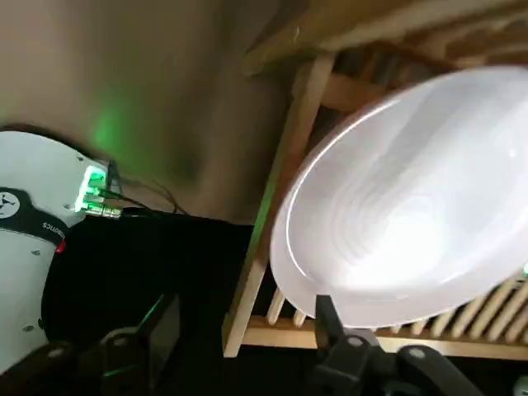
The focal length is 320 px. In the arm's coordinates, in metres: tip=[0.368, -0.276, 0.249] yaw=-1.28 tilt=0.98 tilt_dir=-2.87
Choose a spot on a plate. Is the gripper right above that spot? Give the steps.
Plate: at (402, 220)
Where the gripper would land: (263, 59)
Error right in the image ≈ 0.094 m
Error up in the image ≈ -0.030 m
Image right, in the arm's axes = (cos(yaw), sin(yaw)) = (cos(-1.28), sin(-1.28)) = (0.287, -0.958)
Image up, in the arm's axes = (-sin(yaw), cos(yaw)) = (0.958, 0.287)
Move = error right · image right + error up · image up = 0.094 · (0.287, -0.958) + (-0.030) · (0.958, 0.287) = (-0.002, -0.099) m
Target = tip + move = (0.368, -0.276) + (-0.002, -0.099) = (0.366, -0.375) m
Length of the move = √((-0.002)² + (-0.099)²) = 0.099 m
Lined up (within 0.02 m)? 0.099 ≥ 0.02, so no
